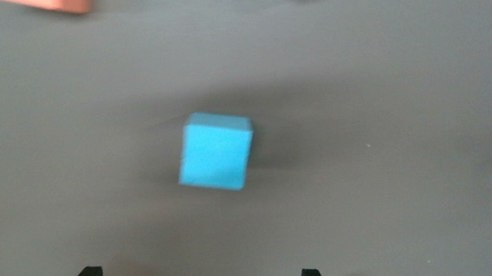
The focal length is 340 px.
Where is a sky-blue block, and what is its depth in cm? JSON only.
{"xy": [216, 140], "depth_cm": 31.5}
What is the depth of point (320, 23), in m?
0.34
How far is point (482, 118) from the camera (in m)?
0.37
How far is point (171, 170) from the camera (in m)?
0.39
